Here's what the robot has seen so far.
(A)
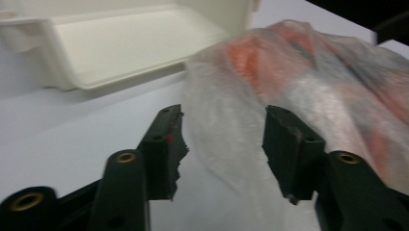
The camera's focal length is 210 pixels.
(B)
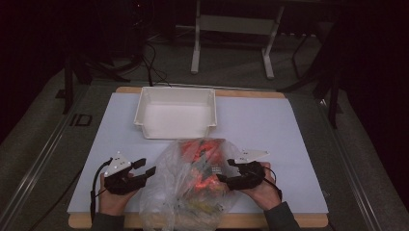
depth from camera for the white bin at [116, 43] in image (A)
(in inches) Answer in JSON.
{"result_in": 11.4}
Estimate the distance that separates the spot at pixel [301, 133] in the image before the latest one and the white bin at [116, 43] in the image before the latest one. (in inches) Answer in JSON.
{"result_in": 11.3}
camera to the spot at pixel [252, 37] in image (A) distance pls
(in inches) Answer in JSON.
{"result_in": 9.7}
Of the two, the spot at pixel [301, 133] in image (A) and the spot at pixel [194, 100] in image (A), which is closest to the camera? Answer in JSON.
{"result": "spot at pixel [301, 133] in image (A)"}
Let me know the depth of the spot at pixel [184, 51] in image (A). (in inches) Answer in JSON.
{"result_in": 11.9}
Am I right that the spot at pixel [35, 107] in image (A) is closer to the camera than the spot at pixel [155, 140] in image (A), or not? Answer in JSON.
{"result": false}
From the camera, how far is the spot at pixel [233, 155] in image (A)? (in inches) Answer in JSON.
{"result_in": 7.3}
